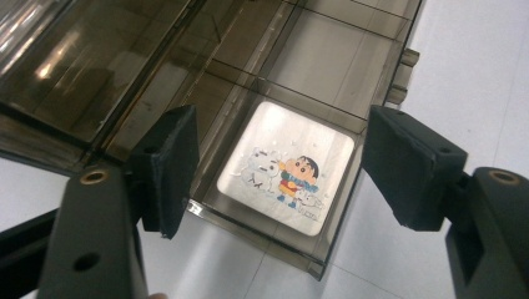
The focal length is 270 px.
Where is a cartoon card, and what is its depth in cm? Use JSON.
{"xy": [281, 175], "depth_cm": 14.8}
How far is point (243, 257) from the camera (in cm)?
13.7
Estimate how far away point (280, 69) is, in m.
0.171
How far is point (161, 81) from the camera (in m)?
0.103
